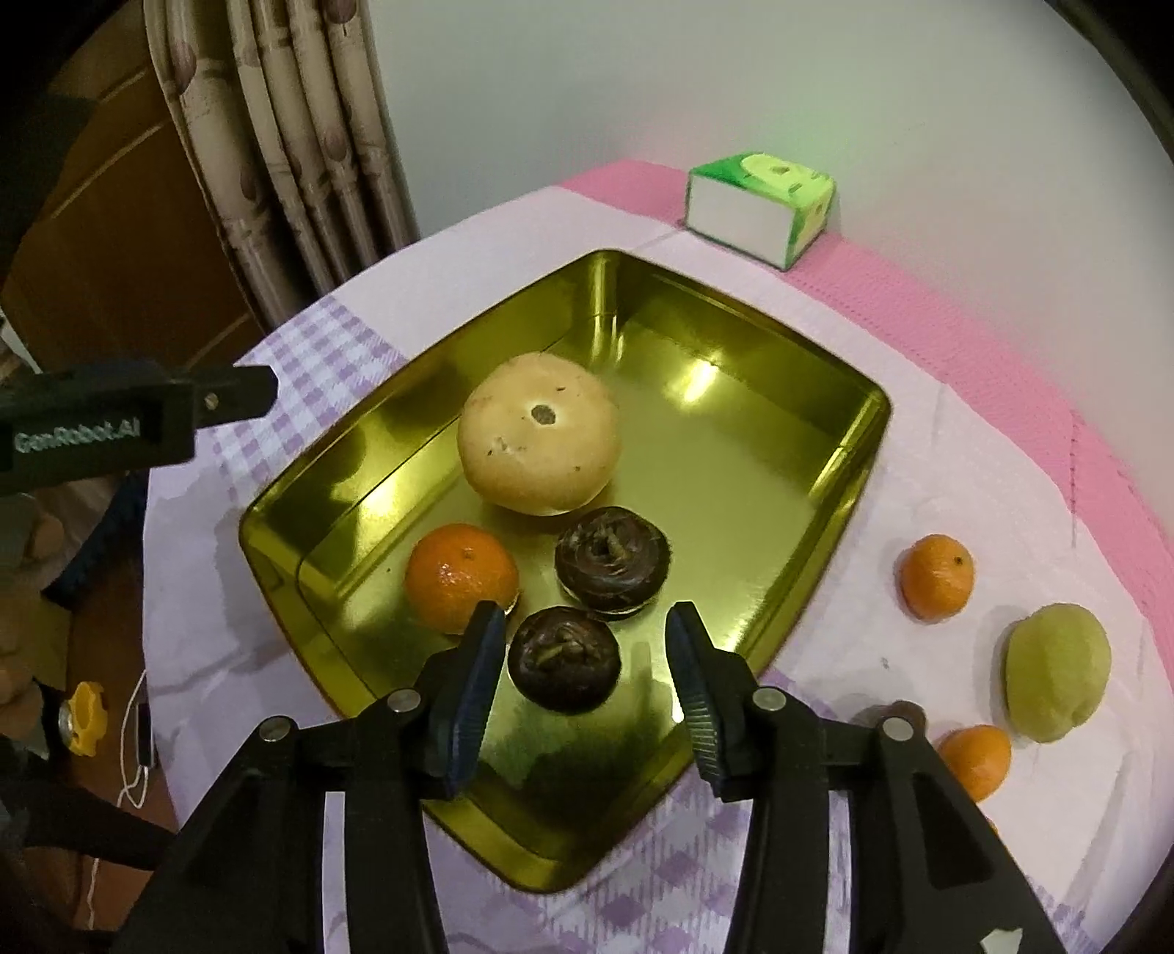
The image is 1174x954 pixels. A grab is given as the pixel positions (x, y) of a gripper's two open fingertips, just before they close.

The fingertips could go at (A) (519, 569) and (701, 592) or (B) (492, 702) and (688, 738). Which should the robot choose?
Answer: A

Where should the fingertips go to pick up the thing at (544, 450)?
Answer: [[450, 498], [646, 443]]

